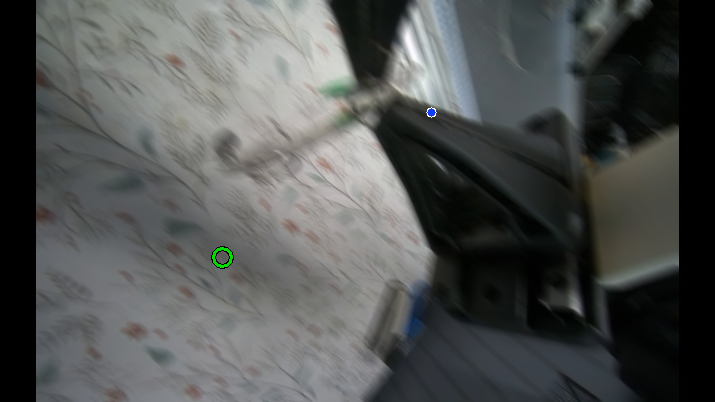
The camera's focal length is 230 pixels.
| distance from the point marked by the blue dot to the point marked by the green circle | 304 mm |
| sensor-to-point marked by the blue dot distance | 88 mm |
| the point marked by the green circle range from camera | 286 mm |
